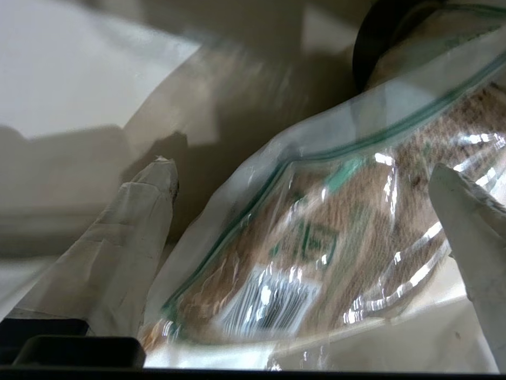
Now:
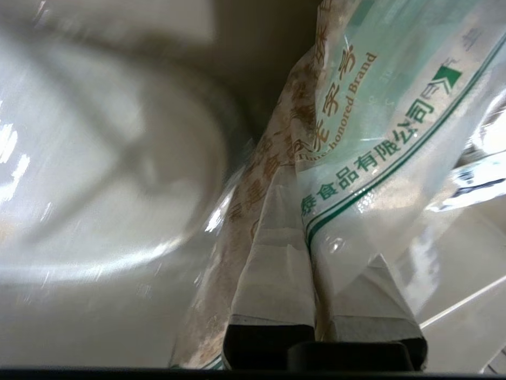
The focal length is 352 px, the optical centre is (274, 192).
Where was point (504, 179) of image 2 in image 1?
out of view
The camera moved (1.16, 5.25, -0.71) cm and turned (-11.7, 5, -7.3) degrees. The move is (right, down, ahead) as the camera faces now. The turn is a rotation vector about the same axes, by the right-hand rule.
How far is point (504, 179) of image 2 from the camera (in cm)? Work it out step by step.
In image 1: out of view, so can't triangulate
Estimated depth ≈ 52.8 cm
